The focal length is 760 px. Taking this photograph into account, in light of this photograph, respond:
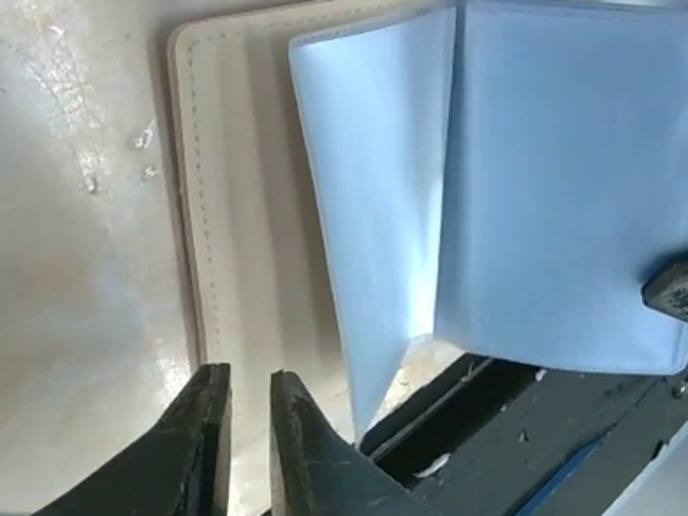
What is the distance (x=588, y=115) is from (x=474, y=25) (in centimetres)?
3.2

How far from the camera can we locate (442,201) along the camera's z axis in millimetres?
192

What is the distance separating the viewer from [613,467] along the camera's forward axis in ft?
1.181

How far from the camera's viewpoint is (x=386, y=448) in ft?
0.813

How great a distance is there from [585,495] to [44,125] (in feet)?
0.980

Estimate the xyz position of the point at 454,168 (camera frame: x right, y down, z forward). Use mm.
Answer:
(26, -21, 189)

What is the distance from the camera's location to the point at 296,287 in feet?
0.614

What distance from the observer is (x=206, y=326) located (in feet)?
0.559

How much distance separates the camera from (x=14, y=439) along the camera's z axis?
0.144 metres

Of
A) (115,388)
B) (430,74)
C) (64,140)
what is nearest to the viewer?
(64,140)

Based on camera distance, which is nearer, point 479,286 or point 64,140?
point 64,140

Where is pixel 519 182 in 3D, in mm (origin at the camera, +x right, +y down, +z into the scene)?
(40, -17, 185)

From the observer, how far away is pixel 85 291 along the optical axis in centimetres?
14.5

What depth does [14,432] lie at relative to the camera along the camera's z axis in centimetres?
14.3

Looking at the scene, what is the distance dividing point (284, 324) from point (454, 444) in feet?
0.350

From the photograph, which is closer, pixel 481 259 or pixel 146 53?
pixel 146 53

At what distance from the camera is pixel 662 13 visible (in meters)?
0.165

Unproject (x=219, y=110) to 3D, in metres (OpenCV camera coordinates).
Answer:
(-0.026, -0.030, 0.155)

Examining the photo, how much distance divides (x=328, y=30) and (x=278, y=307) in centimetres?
6.5

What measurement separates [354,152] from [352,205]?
12 millimetres

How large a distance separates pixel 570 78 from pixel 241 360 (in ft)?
0.319

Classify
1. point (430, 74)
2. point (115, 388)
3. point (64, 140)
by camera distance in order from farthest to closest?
1. point (430, 74)
2. point (115, 388)
3. point (64, 140)

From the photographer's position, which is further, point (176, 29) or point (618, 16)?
point (618, 16)
